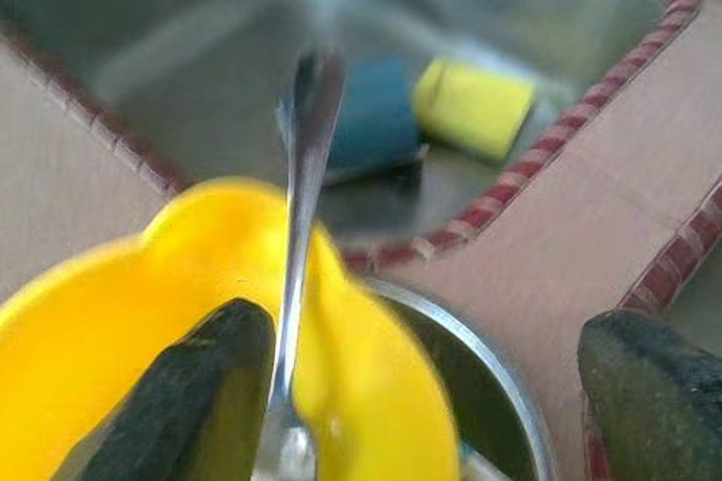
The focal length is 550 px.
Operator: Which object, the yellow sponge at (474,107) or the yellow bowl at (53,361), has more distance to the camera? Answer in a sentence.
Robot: That's the yellow sponge.
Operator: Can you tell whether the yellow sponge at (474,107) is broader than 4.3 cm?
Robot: Yes.
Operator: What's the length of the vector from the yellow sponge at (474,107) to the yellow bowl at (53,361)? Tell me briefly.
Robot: Straight line: 40 cm.
